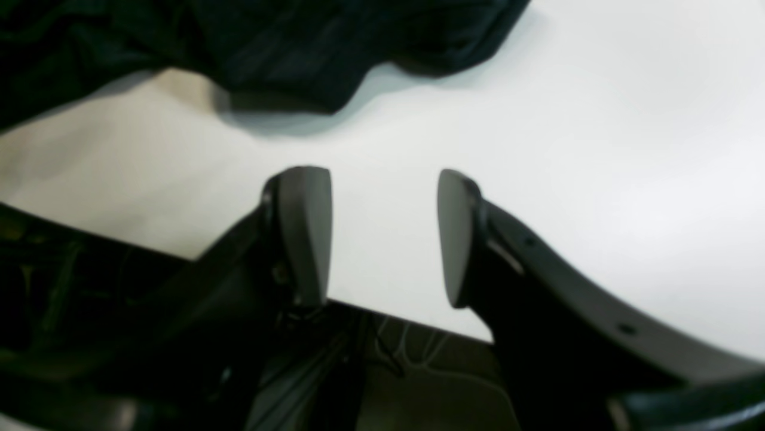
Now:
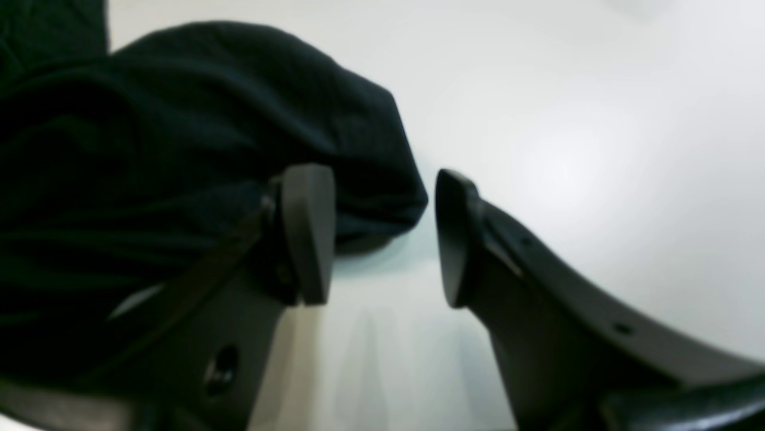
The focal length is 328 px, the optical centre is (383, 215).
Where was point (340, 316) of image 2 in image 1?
hidden
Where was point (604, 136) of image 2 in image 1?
out of view
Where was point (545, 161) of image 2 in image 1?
[743, 141]
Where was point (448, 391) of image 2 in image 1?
hidden
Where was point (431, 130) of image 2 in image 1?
[631, 80]
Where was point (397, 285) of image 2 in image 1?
[560, 214]
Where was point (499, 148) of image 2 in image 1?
[697, 115]
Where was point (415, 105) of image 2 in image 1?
[619, 52]
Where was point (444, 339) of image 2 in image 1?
[595, 277]
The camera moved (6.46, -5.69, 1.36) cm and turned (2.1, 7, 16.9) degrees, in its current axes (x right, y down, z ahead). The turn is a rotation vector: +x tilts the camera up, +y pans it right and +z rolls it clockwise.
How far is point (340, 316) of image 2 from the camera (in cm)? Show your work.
Match in image 1: hidden, so can't triangulate
Depth ≈ 17.5 cm
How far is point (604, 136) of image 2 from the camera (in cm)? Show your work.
Match in image 1: out of view, so can't triangulate
Depth ≈ 19.7 cm
